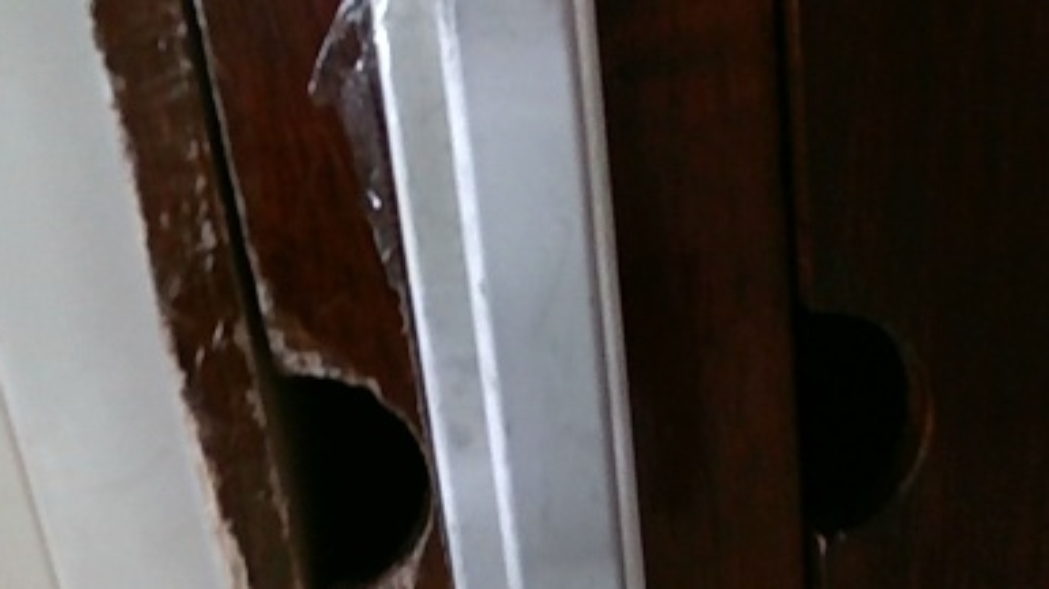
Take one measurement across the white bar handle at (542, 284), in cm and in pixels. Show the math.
True size ~ 2.9 cm
Opposite edges: (413, 296), (617, 278)
Size in pixels = sqrt((617 - 413)**2 + (296 - 278)**2) = 205 px
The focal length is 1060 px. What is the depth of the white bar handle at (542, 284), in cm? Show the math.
Depth = focal length * true size / size in pixels = 1060 * 2.9 / 205 = 15.0 cm
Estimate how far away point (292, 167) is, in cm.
15.1
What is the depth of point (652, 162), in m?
0.158
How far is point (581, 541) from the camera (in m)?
0.162
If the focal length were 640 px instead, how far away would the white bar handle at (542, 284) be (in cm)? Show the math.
Depth = focal length * true size / size in pixels = 640 * 2.9 / 205 = 9.1 cm
